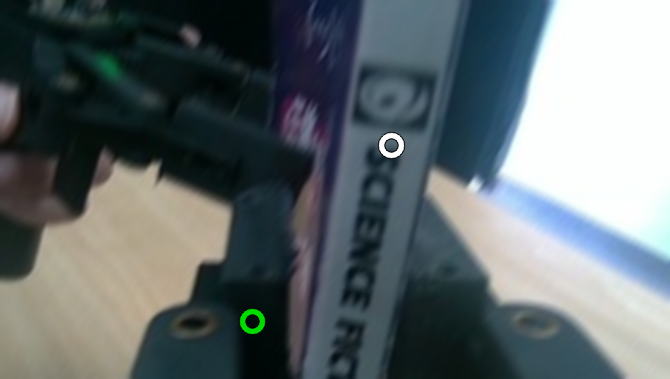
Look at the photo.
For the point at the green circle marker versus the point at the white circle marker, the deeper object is the point at the green circle marker.
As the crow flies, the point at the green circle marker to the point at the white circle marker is 34 mm.
